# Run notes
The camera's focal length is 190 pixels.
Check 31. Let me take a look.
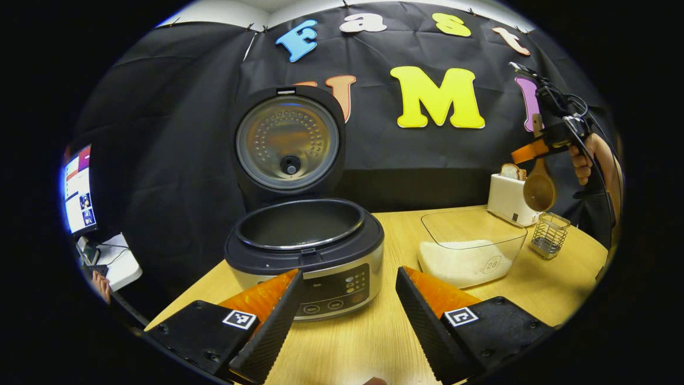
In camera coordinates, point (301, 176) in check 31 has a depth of 35.4 cm.
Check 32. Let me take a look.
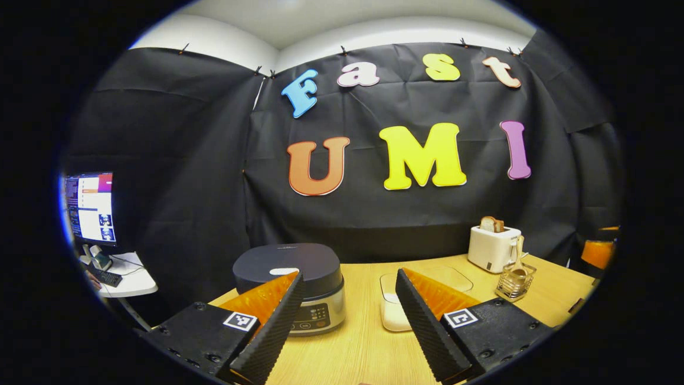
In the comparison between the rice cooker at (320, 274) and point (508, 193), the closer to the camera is the rice cooker at (320, 274).
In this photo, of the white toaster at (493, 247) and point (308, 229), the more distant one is point (308, 229).
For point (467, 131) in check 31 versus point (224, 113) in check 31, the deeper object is point (224, 113) in check 31.
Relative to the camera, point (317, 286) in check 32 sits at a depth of 24.7 cm.
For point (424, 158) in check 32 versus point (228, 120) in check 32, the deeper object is point (228, 120) in check 32.
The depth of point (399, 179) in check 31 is 61.6 cm.
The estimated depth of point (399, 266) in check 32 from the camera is 63.9 cm.
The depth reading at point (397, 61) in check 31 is 51.1 cm.
